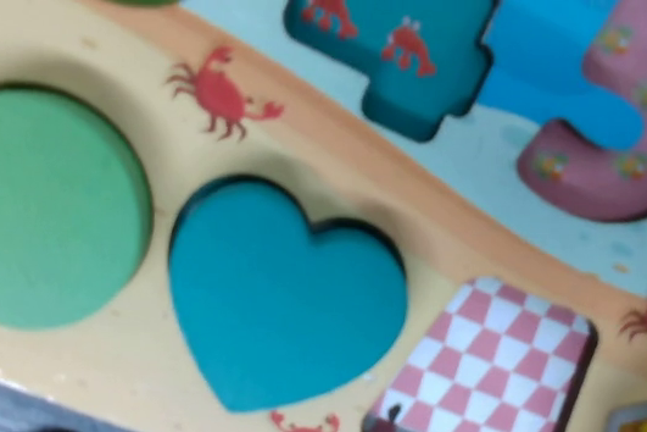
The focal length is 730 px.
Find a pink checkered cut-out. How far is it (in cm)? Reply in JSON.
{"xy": [479, 391], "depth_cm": 12.7}
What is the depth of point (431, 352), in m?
0.12
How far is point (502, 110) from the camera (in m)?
0.11
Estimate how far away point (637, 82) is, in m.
0.11
